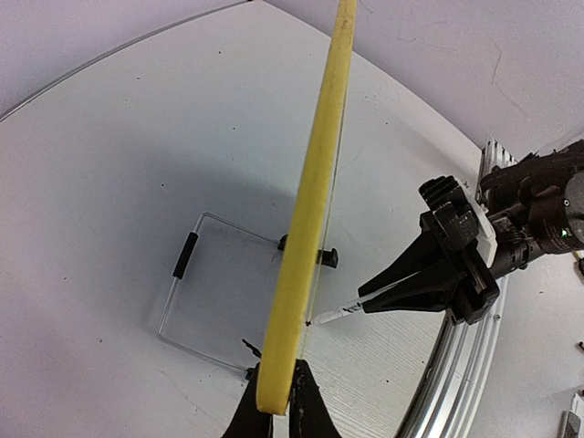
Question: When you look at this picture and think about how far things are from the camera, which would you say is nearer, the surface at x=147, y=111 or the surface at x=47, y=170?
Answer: The surface at x=47, y=170.

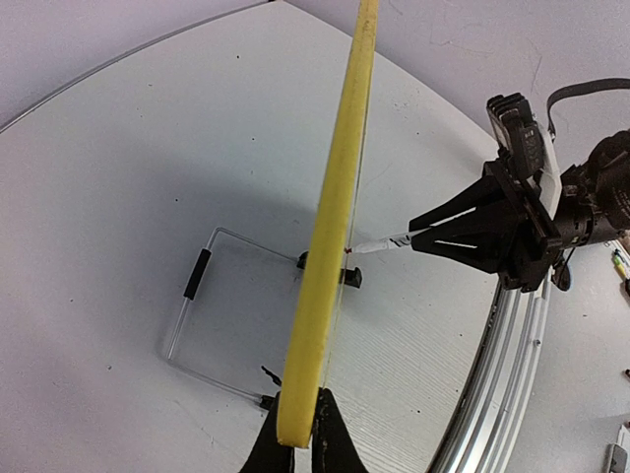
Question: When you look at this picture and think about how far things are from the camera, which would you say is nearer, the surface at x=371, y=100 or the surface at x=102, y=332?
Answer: The surface at x=102, y=332.

